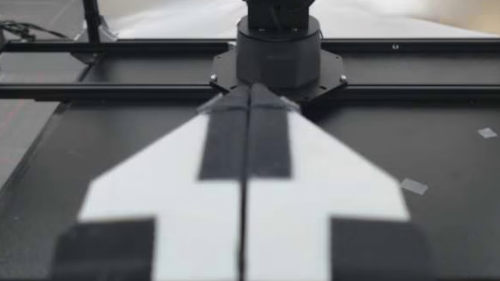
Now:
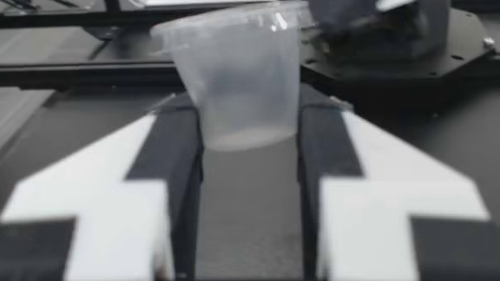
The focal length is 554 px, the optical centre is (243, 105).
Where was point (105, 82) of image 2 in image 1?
[96, 98]
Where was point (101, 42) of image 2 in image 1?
[87, 66]
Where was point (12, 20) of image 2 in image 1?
[16, 46]
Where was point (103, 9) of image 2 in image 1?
[87, 41]
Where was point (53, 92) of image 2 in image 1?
[59, 104]
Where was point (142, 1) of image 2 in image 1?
[115, 35]
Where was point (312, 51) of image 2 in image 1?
[235, 80]
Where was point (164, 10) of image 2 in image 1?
[131, 43]
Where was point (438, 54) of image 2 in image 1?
[312, 85]
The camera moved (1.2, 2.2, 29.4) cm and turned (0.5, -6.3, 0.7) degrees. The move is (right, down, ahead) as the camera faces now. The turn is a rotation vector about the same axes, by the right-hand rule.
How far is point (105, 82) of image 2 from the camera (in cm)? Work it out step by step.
Match in image 1: (96, 98)
Lens distortion: small
With the camera's turn undone = (96, 98) rotated by (-0.5, 6.3, -0.7) degrees = (160, 104)
Disparity in x = 160 - 105 = 55 px
Pixels from centre = 160 - 243 = -83 px
Depth = (focal length * move right - pixels from centre * move ahead) / disparity = (554 * 1.2 - (-83) * 29.4) / 55 = (664.8 - (-2440.2)) / 55 = 3105 / 55 = 56.5 cm
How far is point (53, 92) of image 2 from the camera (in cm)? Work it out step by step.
Match in image 1: (59, 104)
Lens distortion: small
With the camera's turn undone = (59, 104) rotated by (-0.5, 6.3, -0.7) degrees = (125, 111)
Disparity in x = 125 - 53 = 72 px
Pixels from centre = 125 - 243 = -118 px
Depth = (focal length * move right - pixels from centre * move ahead) / disparity = (554 * 1.2 - (-118) * 29.4) / 72 = (664.8 - (-3469.2)) / 72 = 4134 / 72 = 57.4 cm
